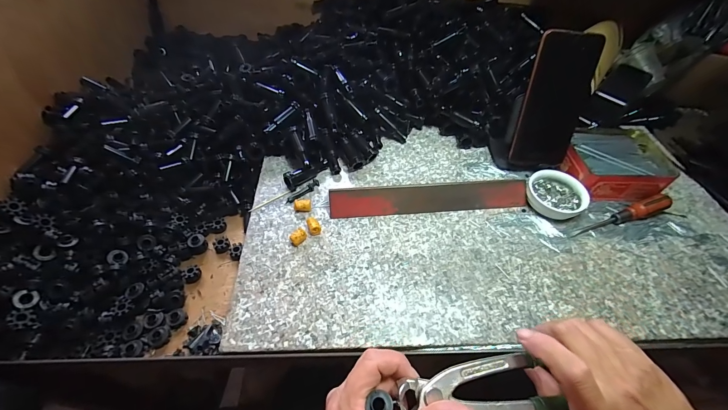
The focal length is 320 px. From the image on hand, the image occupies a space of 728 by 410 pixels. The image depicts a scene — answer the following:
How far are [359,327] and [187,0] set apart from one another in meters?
0.668

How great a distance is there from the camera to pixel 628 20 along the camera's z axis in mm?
649

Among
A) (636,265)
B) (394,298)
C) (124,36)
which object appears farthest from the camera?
(124,36)

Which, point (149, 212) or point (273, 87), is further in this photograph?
point (273, 87)

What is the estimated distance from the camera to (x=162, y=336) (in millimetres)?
319

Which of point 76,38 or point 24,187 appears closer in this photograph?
point 24,187

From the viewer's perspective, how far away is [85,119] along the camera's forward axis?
0.393 m

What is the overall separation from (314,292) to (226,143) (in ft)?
0.811

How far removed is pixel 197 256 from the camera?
0.392 m

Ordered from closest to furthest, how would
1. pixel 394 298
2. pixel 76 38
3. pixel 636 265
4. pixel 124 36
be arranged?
pixel 394 298 < pixel 636 265 < pixel 76 38 < pixel 124 36

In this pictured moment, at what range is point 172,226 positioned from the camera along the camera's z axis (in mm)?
390

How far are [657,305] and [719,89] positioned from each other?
55.9 centimetres

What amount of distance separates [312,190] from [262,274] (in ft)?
0.428

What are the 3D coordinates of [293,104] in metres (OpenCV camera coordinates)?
(-0.102, -0.147, 0.461)

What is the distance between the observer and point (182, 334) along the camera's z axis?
331 mm

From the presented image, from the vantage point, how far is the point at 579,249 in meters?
0.388

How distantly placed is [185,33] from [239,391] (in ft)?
2.783

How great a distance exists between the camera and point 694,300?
1.155 feet

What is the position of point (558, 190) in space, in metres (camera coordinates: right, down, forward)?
(0.269, -0.020, 0.437)

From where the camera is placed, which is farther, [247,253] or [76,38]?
[76,38]

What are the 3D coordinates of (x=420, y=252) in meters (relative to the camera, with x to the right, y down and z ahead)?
(0.067, 0.056, 0.376)

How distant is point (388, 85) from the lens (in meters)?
0.494

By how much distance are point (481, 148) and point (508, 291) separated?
0.244 m
